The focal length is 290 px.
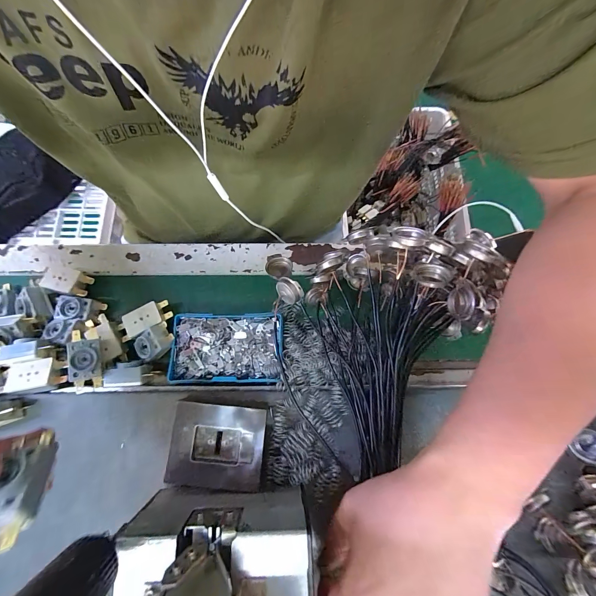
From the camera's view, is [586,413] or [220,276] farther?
[220,276]

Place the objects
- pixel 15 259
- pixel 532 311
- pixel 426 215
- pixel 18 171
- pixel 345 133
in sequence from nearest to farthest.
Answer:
pixel 532 311 < pixel 345 133 < pixel 15 259 < pixel 18 171 < pixel 426 215

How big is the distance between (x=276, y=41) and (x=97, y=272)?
0.991 ft

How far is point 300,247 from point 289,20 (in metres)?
0.214

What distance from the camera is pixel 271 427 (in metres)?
0.266

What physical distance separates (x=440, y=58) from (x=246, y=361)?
282 mm

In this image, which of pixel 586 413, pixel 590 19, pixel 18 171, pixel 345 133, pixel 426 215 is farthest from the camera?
pixel 426 215

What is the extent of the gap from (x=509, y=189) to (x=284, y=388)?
0.763 meters

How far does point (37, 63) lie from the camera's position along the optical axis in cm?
18.2

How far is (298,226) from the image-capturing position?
39.2cm

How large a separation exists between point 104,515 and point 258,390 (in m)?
0.170

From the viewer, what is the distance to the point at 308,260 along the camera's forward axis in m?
0.356

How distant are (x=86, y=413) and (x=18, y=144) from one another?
55.6cm

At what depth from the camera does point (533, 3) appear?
0.441 feet

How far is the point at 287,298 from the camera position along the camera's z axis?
263 mm

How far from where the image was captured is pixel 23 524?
0.475 feet

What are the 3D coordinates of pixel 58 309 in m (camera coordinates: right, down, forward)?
(-0.261, 0.012, 0.307)

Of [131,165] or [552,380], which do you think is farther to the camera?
[131,165]

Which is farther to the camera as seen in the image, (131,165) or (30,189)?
(30,189)

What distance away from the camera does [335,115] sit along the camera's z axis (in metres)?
0.233

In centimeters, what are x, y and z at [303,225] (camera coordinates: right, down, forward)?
(0.6, -9.9, 39.1)

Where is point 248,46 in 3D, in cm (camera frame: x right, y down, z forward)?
(-3.1, -15.7, 17.7)

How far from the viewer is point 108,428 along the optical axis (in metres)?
0.275
